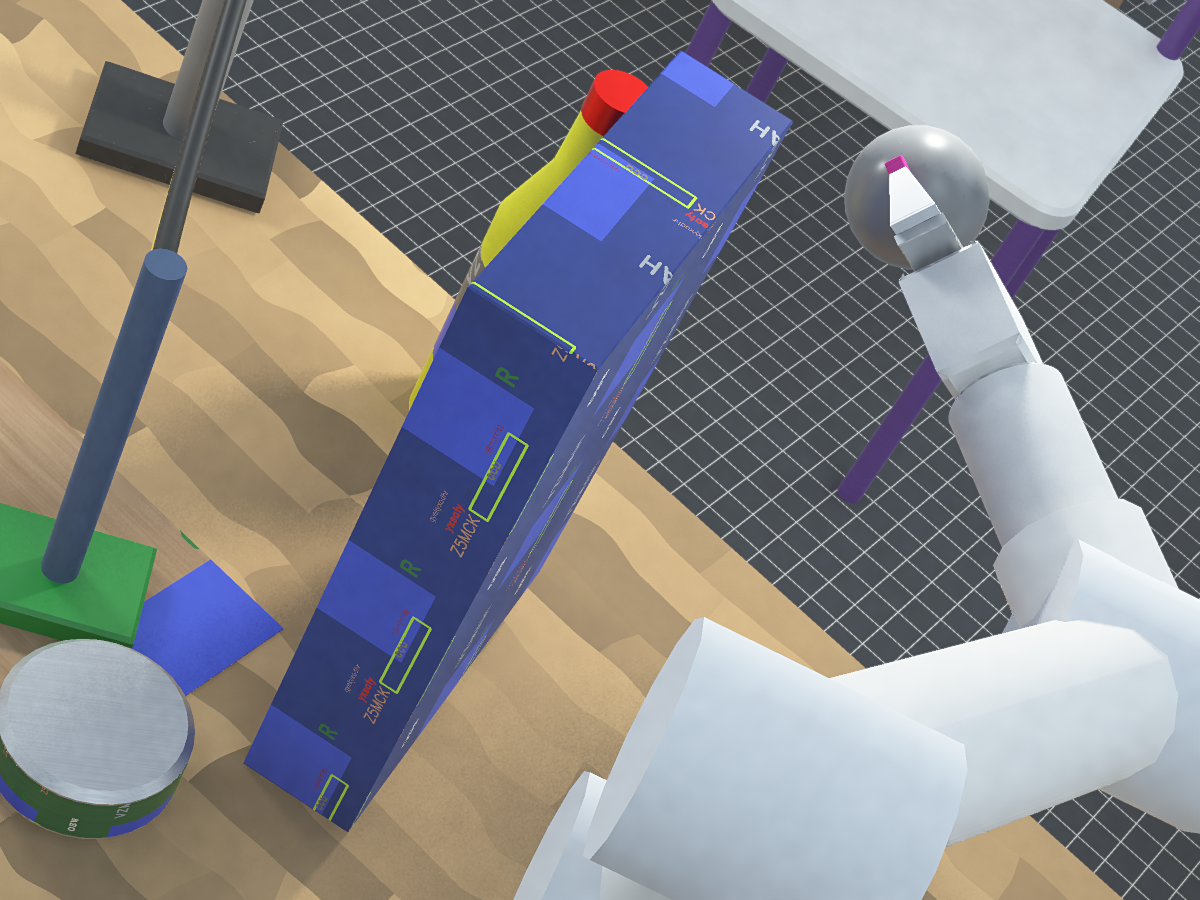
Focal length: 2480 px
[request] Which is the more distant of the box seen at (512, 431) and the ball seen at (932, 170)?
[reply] the ball
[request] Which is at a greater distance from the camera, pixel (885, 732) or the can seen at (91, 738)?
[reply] the can seen at (91, 738)
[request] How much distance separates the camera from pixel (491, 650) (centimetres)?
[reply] 120.6 cm
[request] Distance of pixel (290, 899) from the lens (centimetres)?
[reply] 107.1 cm
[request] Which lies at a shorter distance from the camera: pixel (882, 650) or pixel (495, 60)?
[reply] pixel (882, 650)
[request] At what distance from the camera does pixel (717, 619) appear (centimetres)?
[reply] 127.6 cm
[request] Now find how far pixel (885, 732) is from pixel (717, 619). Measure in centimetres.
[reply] 49.1 cm
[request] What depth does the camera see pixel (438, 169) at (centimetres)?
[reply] 286.3 cm
